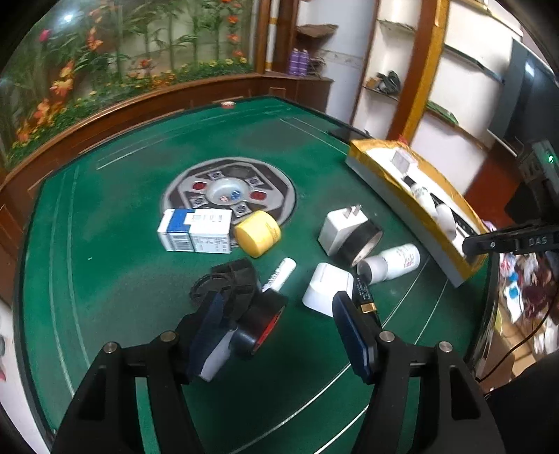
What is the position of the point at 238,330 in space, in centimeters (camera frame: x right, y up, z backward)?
(-2.7, -6.2, -13.2)

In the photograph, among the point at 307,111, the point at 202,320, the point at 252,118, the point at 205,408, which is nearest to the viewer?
the point at 202,320

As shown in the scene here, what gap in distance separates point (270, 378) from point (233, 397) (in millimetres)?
34

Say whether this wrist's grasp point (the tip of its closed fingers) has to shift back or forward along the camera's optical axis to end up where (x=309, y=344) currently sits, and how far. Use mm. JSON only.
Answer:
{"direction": "forward", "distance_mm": 40}

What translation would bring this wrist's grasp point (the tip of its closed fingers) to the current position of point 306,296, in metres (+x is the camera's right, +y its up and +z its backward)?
(0.023, -0.016, -0.045)

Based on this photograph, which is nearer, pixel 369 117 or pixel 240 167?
pixel 240 167

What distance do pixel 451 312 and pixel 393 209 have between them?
0.575ft

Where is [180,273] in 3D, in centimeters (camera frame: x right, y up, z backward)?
(-10.0, -3.8, -20.1)

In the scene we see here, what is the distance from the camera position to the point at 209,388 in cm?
13.6

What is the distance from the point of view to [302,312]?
191mm

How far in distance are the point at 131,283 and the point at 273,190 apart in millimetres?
218

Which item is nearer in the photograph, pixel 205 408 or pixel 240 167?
pixel 205 408

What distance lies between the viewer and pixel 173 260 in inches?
8.22

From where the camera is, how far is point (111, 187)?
27.5 centimetres

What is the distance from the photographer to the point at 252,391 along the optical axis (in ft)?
0.46

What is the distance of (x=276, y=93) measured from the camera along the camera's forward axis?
1.22 meters

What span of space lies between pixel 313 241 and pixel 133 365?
21.6 cm

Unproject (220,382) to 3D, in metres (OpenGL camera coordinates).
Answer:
(-0.047, -0.118, -0.141)

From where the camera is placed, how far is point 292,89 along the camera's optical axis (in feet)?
3.98

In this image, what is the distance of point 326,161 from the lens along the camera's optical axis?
373 mm

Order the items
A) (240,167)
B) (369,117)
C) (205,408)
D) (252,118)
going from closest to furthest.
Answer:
(205,408) → (240,167) → (252,118) → (369,117)

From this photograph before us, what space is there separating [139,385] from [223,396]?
0.252 feet

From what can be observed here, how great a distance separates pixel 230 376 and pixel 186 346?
108mm

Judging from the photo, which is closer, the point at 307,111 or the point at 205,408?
the point at 205,408

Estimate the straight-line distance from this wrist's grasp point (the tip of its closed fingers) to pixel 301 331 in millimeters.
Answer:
72

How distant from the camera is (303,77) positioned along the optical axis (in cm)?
118.4

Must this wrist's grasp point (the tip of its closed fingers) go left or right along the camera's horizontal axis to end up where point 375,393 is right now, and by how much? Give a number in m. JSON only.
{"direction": "right", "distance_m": 0.029}
